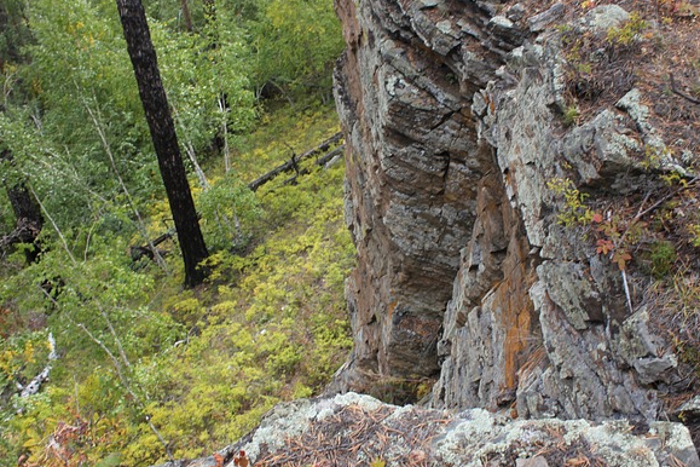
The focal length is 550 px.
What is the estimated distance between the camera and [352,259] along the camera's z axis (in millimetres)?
10281

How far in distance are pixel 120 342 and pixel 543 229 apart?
6.12m

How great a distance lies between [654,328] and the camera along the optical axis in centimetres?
272

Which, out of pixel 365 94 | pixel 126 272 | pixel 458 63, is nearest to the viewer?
pixel 458 63

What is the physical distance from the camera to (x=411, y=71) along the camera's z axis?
552 centimetres

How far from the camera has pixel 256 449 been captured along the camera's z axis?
3.14 m

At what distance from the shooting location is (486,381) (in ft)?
14.0

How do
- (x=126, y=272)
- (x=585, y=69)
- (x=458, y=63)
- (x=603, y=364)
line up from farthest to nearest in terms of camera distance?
(x=126, y=272) > (x=458, y=63) > (x=585, y=69) > (x=603, y=364)

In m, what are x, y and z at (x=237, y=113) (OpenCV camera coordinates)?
(-2.54, -2.72, 12.45)

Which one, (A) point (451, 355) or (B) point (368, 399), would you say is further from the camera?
(A) point (451, 355)

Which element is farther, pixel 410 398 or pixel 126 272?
pixel 126 272

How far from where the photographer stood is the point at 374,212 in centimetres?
702

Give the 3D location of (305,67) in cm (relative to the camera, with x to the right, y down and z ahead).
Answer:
(-139, -518, 1714)

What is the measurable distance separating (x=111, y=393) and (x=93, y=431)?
2.02 meters

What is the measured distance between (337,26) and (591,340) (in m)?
15.0

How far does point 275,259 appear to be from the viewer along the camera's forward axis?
11.3 metres

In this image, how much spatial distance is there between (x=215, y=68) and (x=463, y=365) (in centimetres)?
957

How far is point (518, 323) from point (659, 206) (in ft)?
4.48

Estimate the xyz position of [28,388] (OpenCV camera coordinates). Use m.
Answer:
(-5.50, 2.66, 9.48)

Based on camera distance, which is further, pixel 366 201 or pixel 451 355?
pixel 366 201

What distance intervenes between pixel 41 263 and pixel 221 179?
487cm

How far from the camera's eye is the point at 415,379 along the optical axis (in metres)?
6.76

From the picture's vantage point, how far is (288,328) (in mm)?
9344
